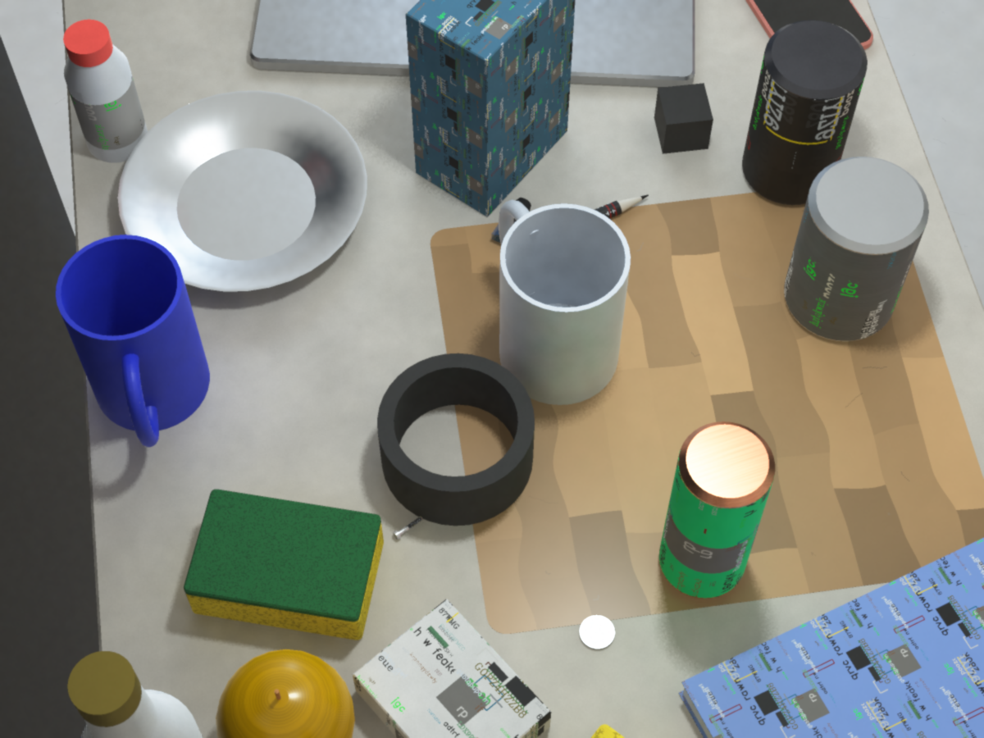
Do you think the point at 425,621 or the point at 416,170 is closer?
the point at 425,621

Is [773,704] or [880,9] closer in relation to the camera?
[773,704]

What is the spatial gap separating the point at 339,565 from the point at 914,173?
1.640ft

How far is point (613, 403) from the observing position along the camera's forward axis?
1.095 metres

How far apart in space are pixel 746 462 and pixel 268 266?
379mm

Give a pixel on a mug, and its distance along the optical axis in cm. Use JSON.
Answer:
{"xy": [148, 357], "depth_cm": 101.2}

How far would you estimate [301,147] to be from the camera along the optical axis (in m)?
1.190

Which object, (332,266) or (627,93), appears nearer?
(332,266)

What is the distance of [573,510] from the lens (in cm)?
105.6

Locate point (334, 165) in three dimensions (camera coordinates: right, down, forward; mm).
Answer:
(-110, -142, 1176)

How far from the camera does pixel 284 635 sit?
101.4cm

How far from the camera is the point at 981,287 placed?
7.032ft

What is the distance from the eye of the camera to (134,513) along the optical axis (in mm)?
1055

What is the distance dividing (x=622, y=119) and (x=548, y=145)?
0.061m

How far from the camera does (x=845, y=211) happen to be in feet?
3.400

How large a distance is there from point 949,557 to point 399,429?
1.134 ft

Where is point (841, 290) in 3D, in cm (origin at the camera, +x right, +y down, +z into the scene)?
(22.0, -4.9, 106.4)

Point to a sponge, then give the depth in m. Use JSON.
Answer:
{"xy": [284, 564], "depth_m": 0.999}

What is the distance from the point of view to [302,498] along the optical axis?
41.75 inches
